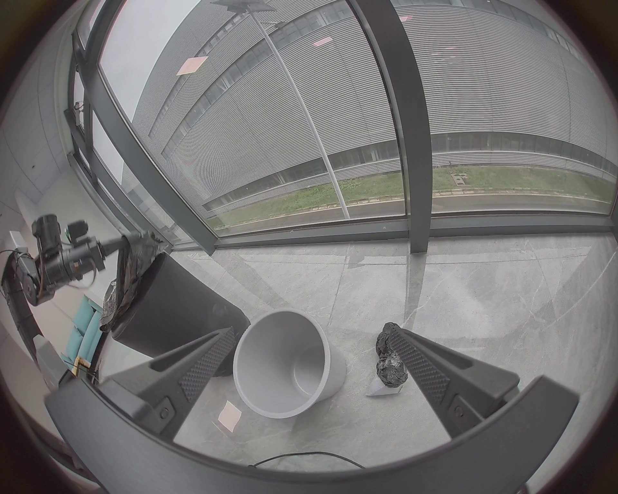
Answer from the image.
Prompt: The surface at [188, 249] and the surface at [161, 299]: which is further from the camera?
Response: The surface at [188, 249].

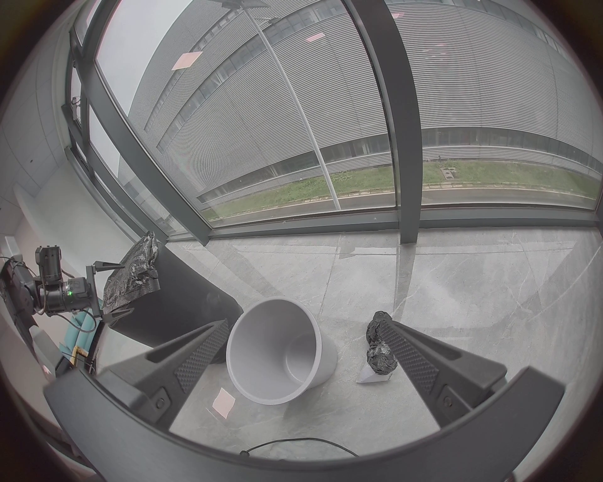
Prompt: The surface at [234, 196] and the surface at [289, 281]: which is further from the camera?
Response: The surface at [234, 196].

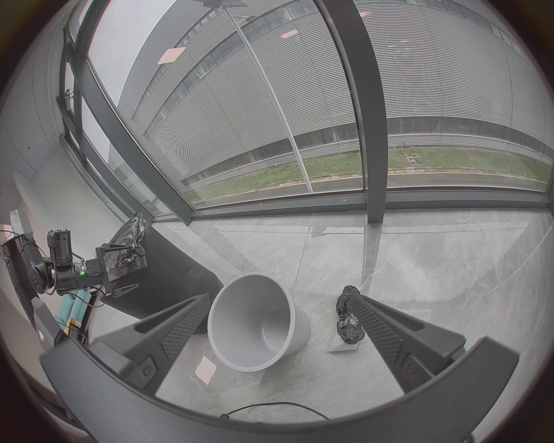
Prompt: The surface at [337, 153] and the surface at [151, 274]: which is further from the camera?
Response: The surface at [337, 153].

